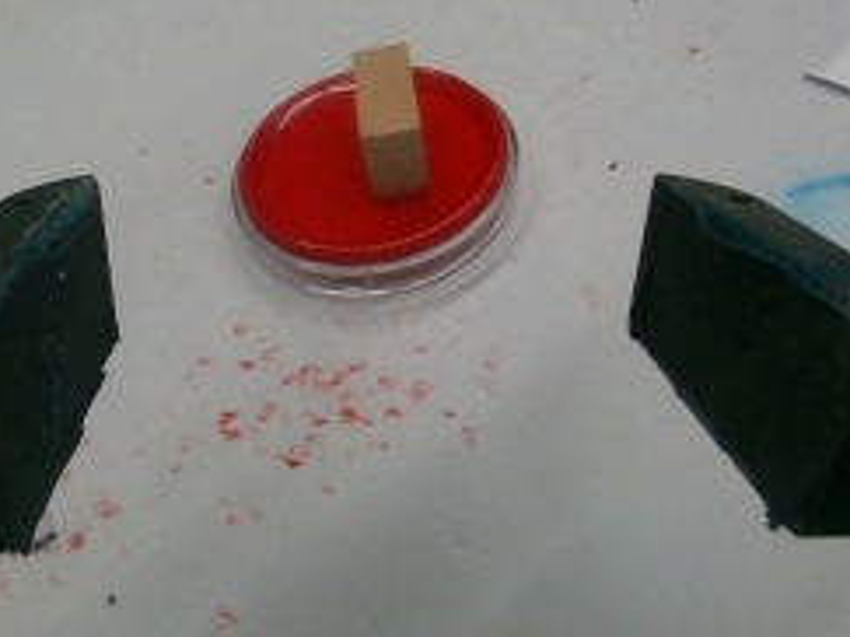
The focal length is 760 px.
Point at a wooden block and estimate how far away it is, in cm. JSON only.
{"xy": [390, 124], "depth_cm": 18.3}
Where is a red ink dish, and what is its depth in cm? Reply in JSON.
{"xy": [358, 246], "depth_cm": 19.1}
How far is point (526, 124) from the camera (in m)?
0.229
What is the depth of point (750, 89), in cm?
21.8
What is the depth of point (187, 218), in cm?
23.3
